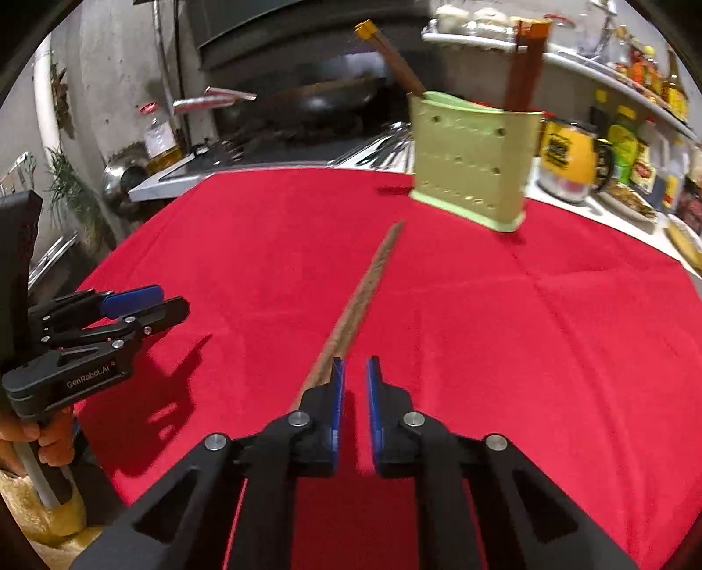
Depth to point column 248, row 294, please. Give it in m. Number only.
0.222
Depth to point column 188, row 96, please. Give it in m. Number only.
0.819
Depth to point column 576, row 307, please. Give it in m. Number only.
0.173
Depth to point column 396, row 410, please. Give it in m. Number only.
0.084
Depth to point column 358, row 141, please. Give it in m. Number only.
0.535
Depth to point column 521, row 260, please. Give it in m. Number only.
0.221
